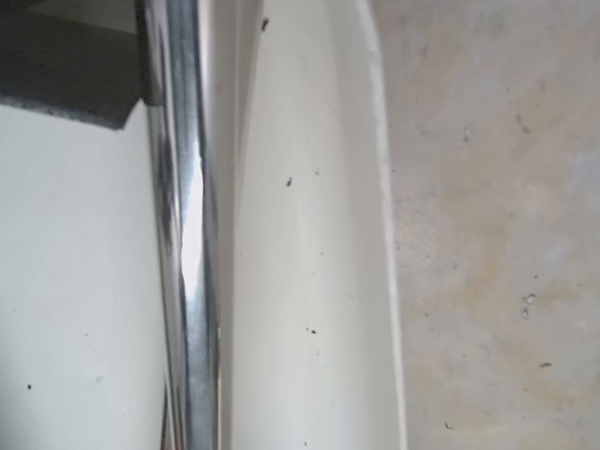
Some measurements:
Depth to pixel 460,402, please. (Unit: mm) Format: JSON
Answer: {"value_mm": 264}
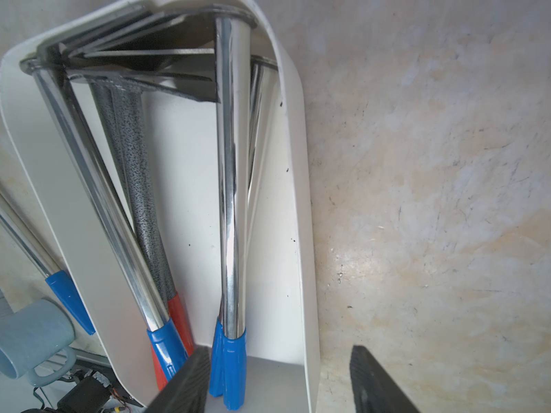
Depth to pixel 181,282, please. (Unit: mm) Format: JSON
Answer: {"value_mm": 298}
